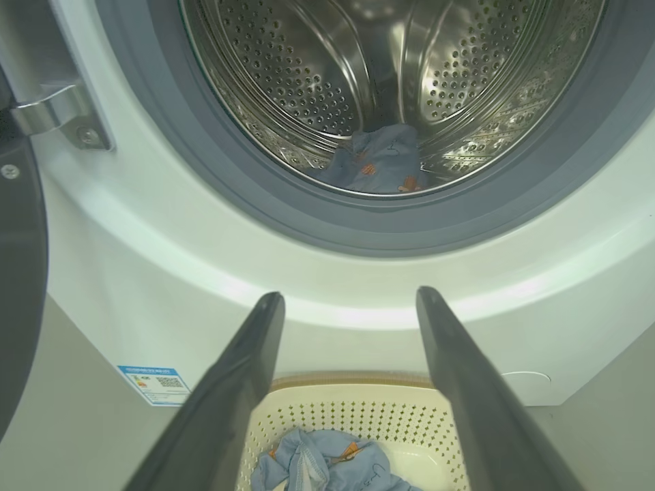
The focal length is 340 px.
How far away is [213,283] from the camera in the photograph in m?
0.293

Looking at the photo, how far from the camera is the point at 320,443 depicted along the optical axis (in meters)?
0.414

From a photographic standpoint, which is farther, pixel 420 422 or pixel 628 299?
pixel 420 422

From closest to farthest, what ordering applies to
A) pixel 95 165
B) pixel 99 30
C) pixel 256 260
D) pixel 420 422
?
pixel 99 30 < pixel 95 165 < pixel 256 260 < pixel 420 422

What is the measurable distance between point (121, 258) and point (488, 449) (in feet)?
0.924

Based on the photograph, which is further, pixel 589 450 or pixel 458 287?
pixel 589 450

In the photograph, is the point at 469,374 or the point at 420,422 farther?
the point at 420,422

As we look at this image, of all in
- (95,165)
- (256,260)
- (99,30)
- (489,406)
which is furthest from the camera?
(256,260)

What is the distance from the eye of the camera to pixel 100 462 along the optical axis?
17.06 inches

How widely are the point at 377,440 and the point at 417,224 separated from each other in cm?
31.5

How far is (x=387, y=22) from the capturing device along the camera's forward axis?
1.494ft

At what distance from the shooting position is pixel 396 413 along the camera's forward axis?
0.398 m

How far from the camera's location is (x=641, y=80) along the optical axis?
173mm

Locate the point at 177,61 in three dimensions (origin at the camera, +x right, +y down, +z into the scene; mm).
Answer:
(-92, -112, 205)

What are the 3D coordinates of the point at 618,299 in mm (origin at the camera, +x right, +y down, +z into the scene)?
(268, 50, 280)

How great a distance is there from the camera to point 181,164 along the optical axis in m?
0.231

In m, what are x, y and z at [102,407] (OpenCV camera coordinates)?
(-0.307, 0.221, 0.471)

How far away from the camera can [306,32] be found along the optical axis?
0.474 metres

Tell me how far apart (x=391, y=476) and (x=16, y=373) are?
1.254ft

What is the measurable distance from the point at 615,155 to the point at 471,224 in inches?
4.28

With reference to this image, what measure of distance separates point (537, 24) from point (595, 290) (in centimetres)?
39.5

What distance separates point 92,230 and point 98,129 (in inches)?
3.02

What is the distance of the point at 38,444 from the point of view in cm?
43.2
